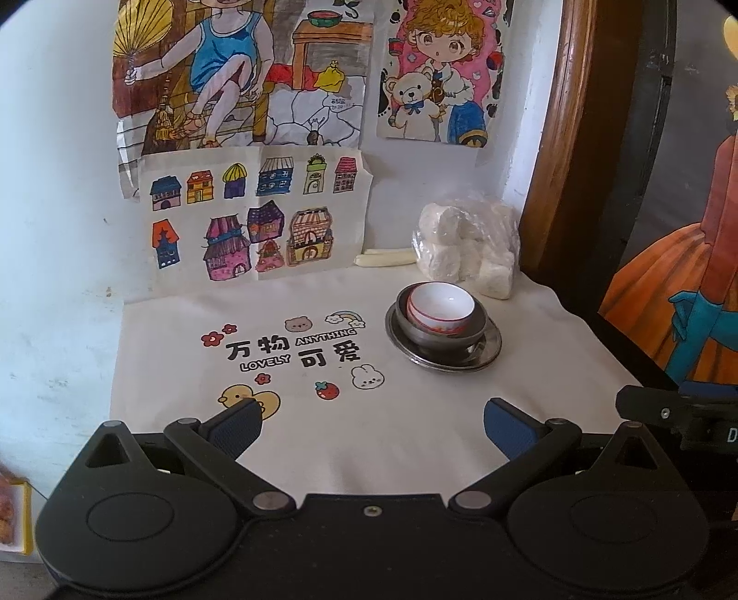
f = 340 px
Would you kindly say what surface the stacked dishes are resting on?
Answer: A table with a pale, cartoon-printed cover.
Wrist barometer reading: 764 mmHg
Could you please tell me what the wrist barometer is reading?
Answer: The wrist barometer is reading 764 mmHg.
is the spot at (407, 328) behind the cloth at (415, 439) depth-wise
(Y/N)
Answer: Y
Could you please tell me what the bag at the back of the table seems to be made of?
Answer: It seems to be made of thin, clear plastic.
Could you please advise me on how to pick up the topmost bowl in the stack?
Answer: Please grip it gently by the rim and lift it straight up, so that the dishes beneath it aren't disturbed.
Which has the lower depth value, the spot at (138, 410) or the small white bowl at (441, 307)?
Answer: The spot at (138, 410)
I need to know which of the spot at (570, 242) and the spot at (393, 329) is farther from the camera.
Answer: The spot at (570, 242)
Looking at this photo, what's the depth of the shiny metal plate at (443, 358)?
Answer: About 43.1 cm
